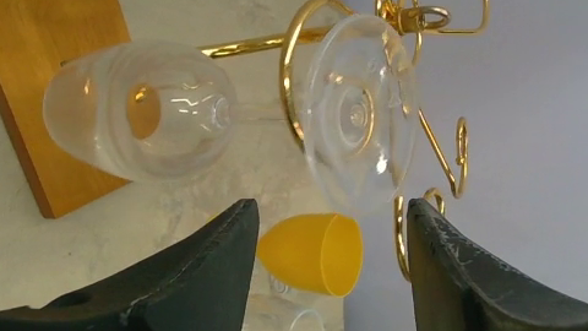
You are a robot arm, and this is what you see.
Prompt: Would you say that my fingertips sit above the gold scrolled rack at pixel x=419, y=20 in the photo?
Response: No.

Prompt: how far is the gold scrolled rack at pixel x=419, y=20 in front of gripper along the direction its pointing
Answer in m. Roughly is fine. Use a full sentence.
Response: The along-axis distance from the fingertips to the gold scrolled rack at pixel x=419, y=20 works out to 0.13 meters.

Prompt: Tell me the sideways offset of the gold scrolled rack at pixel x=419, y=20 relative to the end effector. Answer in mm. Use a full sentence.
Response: In the left-right direction, the gold scrolled rack at pixel x=419, y=20 is displaced from the claw by 40 millimeters to the right.

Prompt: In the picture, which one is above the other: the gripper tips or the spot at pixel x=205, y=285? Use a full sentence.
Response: In the picture, the gripper tips are above the spot at pixel x=205, y=285.

